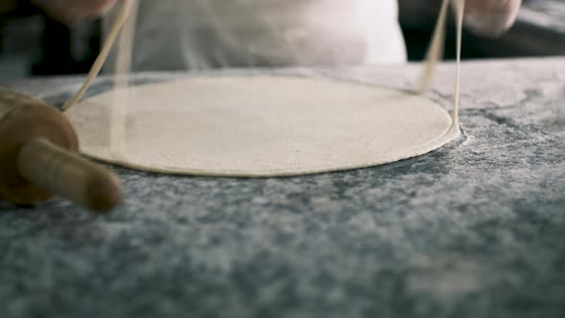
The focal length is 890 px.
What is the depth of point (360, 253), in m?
0.554
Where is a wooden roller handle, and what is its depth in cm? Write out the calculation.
Location: (69, 175)
Opposite edges: (19, 152), (121, 200)
Size in pixels = sqrt((121 - 19)^2 + (200 - 152)^2) = 113 px
True size: about 7.0 cm
Depth = focal length * true size / size in pixels = 890 * 7.0 / 113 = 55.1 cm
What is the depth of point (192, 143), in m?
0.734
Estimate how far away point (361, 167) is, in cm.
68.7
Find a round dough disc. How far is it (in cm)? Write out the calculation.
Location: (262, 127)
Opposite edges: (76, 127), (458, 127)
Size in pixels = 458 - 76 = 382 px
True size: about 33.6 cm
Depth = focal length * true size / size in pixels = 890 * 33.6 / 382 = 78.3 cm
